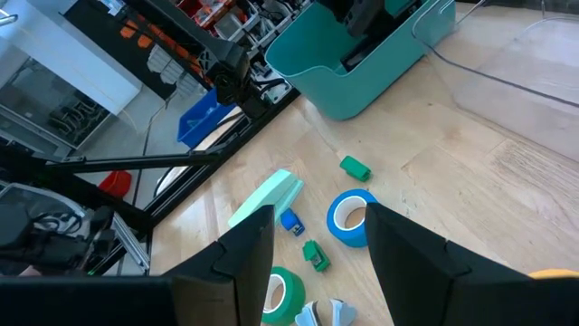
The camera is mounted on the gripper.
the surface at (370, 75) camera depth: 41.2 cm
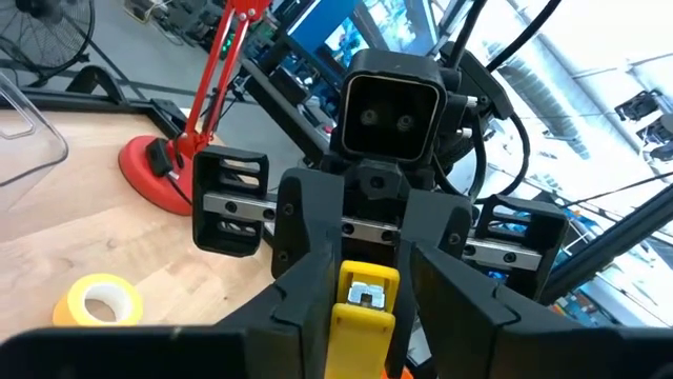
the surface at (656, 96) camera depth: 288.1 cm
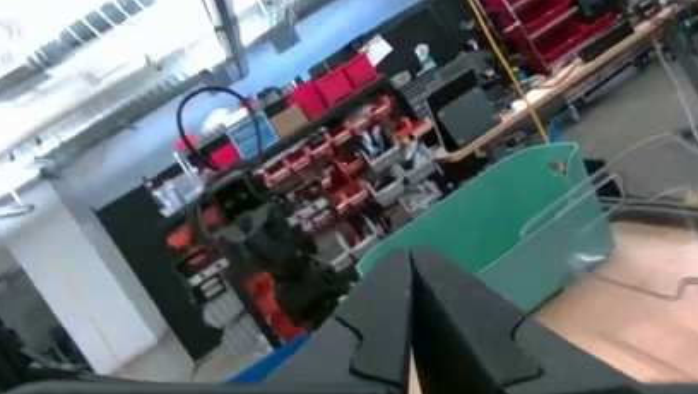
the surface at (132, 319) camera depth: 468.6 cm
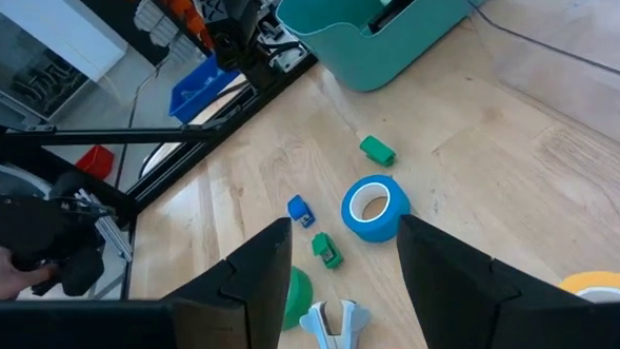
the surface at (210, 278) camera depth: 6.6 cm
